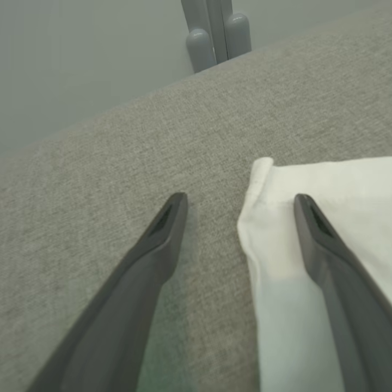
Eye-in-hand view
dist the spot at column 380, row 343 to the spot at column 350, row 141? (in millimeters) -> 82
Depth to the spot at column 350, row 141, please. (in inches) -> 4
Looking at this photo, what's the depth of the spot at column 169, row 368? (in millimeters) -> 83
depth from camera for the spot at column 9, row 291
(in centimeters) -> 11
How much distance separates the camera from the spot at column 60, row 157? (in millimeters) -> 149
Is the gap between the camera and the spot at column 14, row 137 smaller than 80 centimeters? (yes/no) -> yes
